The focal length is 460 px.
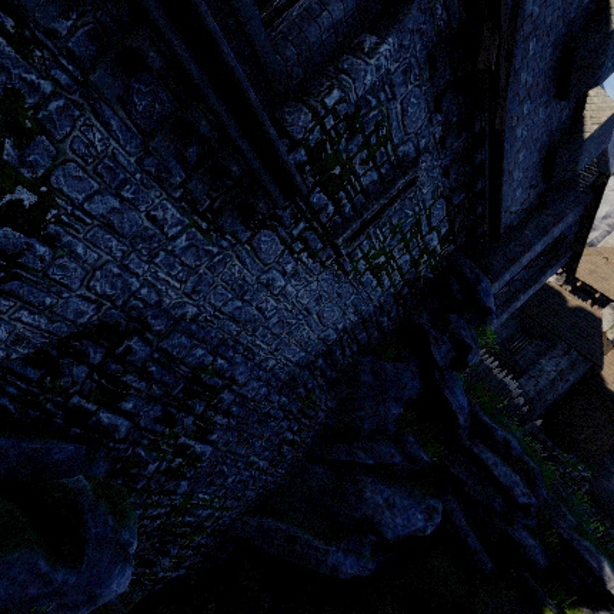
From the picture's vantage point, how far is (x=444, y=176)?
1029cm

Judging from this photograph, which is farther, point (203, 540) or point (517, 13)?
point (203, 540)

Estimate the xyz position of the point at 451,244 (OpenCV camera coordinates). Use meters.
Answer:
(3.91, -1.75, 13.01)

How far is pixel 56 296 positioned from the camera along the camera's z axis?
19.6 feet

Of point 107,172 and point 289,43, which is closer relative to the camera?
point 107,172

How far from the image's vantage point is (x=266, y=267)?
8483mm

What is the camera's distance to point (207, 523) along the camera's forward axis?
40.8 ft

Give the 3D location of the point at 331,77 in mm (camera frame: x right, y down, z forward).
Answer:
(346, -3426, 6711)

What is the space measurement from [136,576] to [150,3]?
12467mm

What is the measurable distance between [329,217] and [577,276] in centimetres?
2936

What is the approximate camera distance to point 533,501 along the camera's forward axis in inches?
679

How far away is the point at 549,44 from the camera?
8825mm

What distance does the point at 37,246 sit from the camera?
5.33 meters

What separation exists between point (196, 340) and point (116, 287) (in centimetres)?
216

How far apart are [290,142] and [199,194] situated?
1611 mm

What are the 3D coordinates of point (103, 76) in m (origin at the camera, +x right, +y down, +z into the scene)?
(-2.09, -2.36, 4.36)

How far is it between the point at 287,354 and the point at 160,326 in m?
4.31

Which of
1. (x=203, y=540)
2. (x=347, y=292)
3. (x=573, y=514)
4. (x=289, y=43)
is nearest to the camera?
(x=289, y=43)

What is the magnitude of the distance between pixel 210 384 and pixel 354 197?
4.66 m

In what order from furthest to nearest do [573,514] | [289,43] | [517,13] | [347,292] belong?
[573,514]
[347,292]
[517,13]
[289,43]

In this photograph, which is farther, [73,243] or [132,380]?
[132,380]

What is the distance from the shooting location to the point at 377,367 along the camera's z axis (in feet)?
46.1

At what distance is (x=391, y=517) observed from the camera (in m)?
14.9
